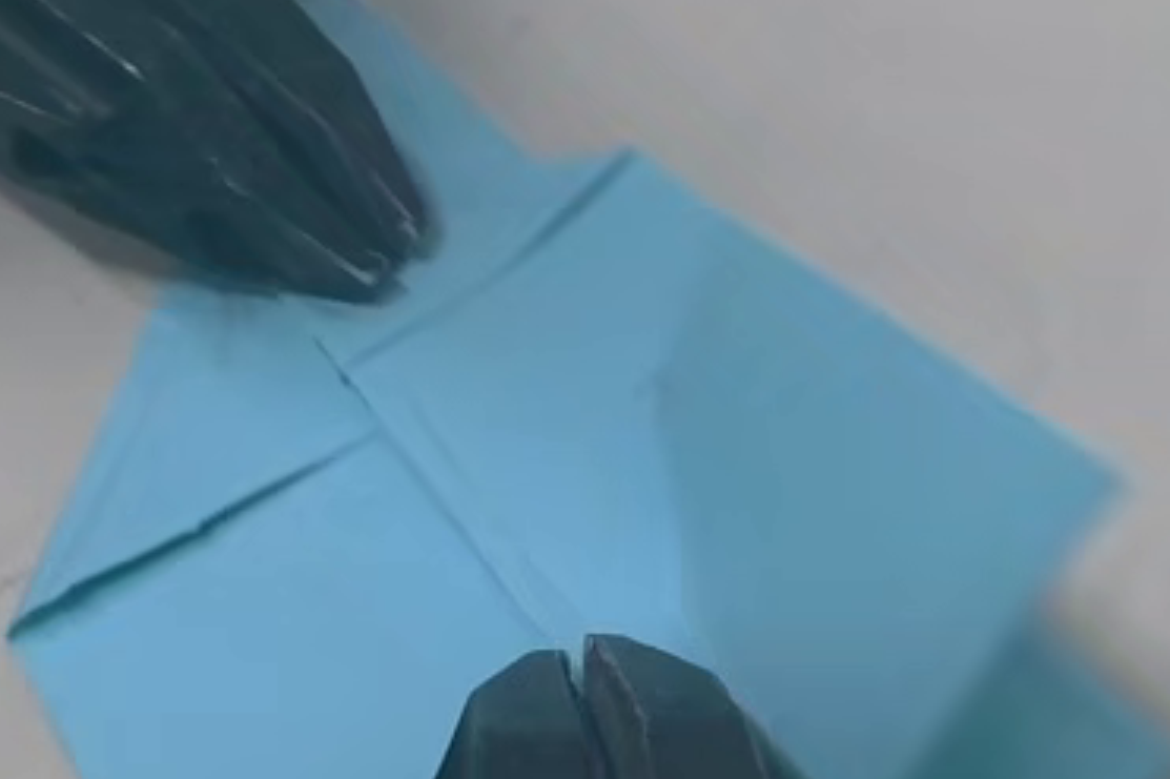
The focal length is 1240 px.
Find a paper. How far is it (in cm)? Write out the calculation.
Position in the image: (616, 417)
Edge pixels: (51, 714), (893, 325)
Apparent size = √((893 − 51)² + (714 − 325)²) = 928 px
True size ≈ 9.0 cm
Depth = focal length × true size ÷ apparent size = 1240 × 9.0 ÷ 928 = 12.0 cm
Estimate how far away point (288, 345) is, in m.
0.132
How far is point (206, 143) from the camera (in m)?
0.119
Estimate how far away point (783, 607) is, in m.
0.105
